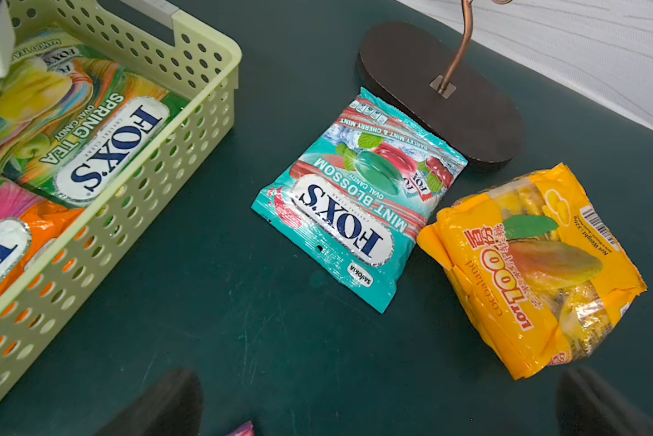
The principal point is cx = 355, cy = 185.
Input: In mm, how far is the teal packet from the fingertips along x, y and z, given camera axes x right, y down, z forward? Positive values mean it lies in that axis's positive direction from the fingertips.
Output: (-20, -29, 240)
